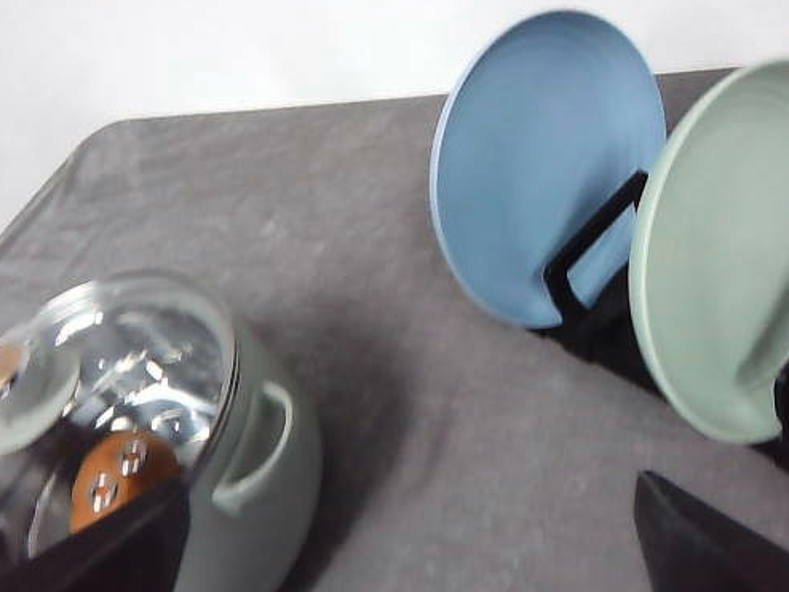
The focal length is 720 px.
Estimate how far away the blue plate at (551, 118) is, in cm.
47.0
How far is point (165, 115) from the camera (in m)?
1.005
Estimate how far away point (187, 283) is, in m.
0.493
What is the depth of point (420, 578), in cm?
45.1
